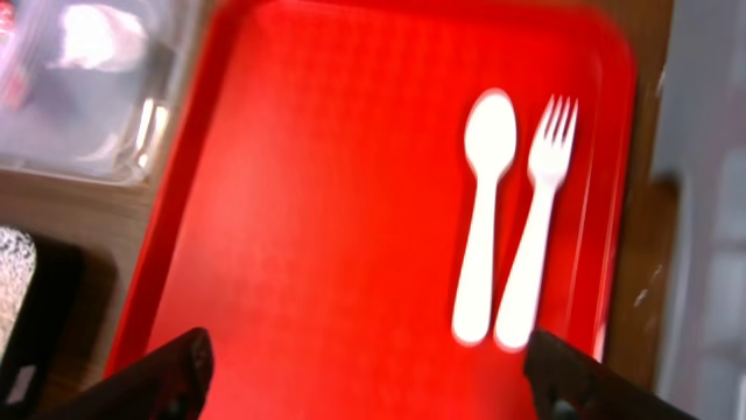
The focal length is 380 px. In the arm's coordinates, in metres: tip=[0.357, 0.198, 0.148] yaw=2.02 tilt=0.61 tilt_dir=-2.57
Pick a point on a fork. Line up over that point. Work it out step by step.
Fork: pixel (550, 152)
Spot straight below the gripper: (389, 304)
Gap right in the image ≈ 0.106 m
Gap up in the image ≈ 0.100 m
Image right, in the arm's axes = (cos(yaw), sin(yaw)) = (cos(2.02), sin(2.02)) = (-0.434, 0.901)
Image up, in the arm's axes = (-sin(yaw), cos(yaw)) = (-0.901, -0.434)
Move = gap right × image right + gap up × image up = 0.106 × (-0.434, 0.901) + 0.100 × (-0.901, -0.434) = (-0.136, 0.052) m
Goal = tip + move = (0.357, 0.198) + (-0.136, 0.052) = (0.221, 0.250) m
Length of the move = √((-0.136)² + 0.052²) = 0.146 m
Lined up before the move (within 0.02 m)? 0.146 ≥ 0.02, so no
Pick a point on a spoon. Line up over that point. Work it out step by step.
Spoon: pixel (491, 124)
Spot straight below the gripper: (389, 304)
Gap right in the image ≈ 0.068 m
Gap up in the image ≈ 0.118 m
Image right, in the arm's axes = (cos(yaw), sin(yaw)) = (cos(2.02), sin(2.02)) = (-0.434, 0.901)
Image up, in the arm's axes = (-sin(yaw), cos(yaw)) = (-0.901, -0.434)
Move = gap right × image right + gap up × image up = 0.068 × (-0.434, 0.901) + 0.118 × (-0.901, -0.434) = (-0.136, 0.010) m
Goal = tip + move = (0.357, 0.198) + (-0.136, 0.010) = (0.221, 0.208) m
Length of the move = √((-0.136)² + 0.010²) = 0.136 m
Lined up before the move (within 0.02 m)? 0.136 ≥ 0.02, so no
